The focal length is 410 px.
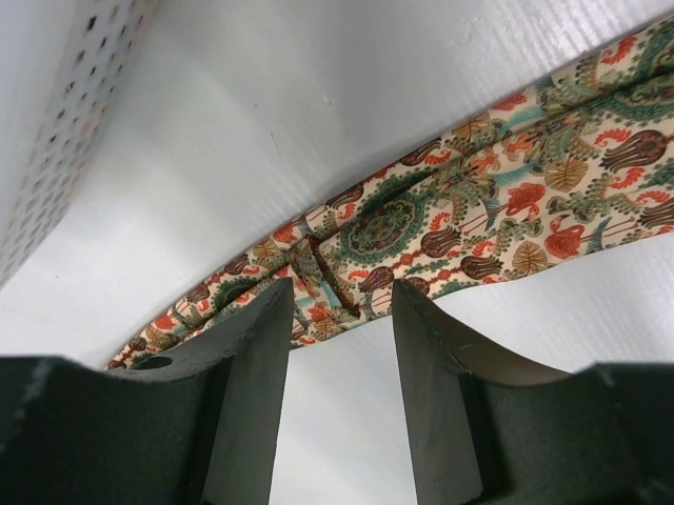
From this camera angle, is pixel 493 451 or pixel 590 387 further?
pixel 493 451

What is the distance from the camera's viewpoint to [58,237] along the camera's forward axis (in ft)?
0.794

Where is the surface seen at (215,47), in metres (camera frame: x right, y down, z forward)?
(-0.053, -0.087, 0.170)

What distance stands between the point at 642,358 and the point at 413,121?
0.496ft

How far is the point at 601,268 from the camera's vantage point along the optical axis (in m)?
0.173

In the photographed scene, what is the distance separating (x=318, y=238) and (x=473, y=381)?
136 mm

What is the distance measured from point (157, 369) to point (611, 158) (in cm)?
15.7

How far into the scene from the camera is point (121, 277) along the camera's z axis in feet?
0.803

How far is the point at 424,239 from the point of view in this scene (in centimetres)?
18.7

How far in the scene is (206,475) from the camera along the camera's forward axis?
0.248ft

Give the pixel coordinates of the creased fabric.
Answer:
(421,226)

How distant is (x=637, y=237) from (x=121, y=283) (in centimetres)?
26.7

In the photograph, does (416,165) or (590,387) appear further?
(416,165)

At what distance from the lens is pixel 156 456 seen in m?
0.058

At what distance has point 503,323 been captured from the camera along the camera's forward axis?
19.7 centimetres

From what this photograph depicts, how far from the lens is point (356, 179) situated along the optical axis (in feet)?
0.599

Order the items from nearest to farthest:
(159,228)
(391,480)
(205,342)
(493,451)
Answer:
(493,451) < (205,342) < (159,228) < (391,480)

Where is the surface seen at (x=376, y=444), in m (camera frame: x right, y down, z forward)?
(0.022, 0.119, 0.258)
